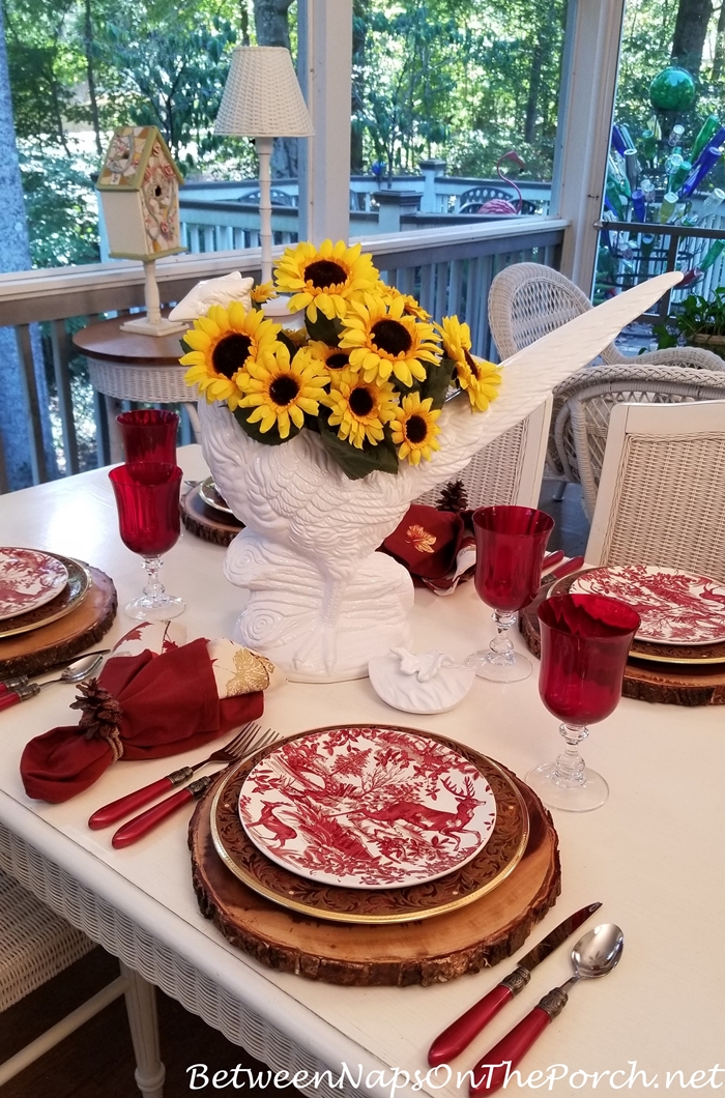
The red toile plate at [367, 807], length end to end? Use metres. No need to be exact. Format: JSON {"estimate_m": 0.2}
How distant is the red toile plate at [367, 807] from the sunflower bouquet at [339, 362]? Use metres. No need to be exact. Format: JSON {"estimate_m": 0.5}
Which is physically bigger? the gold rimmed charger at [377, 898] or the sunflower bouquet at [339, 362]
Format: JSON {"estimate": "sunflower bouquet"}
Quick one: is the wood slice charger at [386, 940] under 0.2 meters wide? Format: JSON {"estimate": false}
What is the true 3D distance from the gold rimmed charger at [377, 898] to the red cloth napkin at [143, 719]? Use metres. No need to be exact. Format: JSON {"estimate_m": 0.3}
